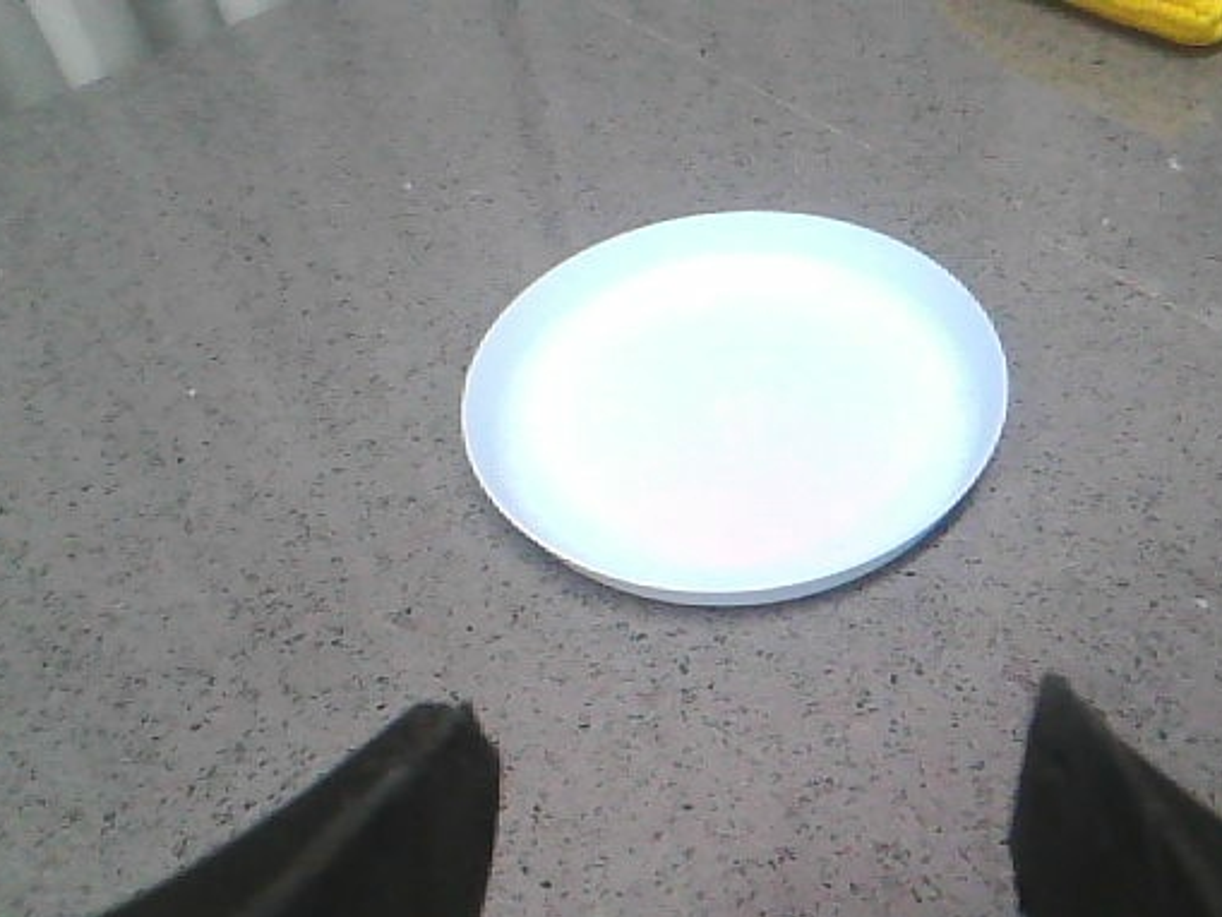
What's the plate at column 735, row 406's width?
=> I'd say 0.180 m.
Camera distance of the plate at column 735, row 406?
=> 0.411 m or so.
